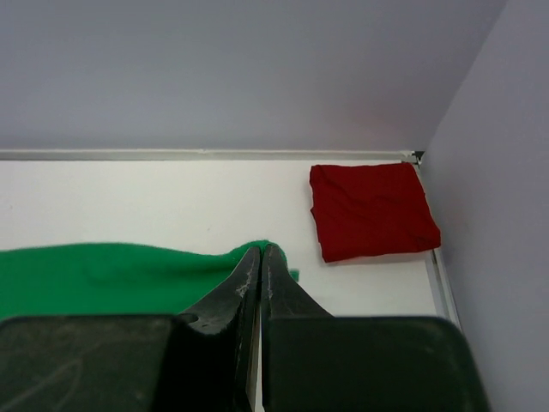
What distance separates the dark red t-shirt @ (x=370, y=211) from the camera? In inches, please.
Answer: ~26.6 inches
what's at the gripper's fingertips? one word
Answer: Fabric
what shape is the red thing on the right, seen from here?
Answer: It's roughly a square with soft, rounded corners.
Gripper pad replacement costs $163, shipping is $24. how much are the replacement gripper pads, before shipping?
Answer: $163
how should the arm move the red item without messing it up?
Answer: Support it from underneath or grip all its layers together so it doesn't unfold.
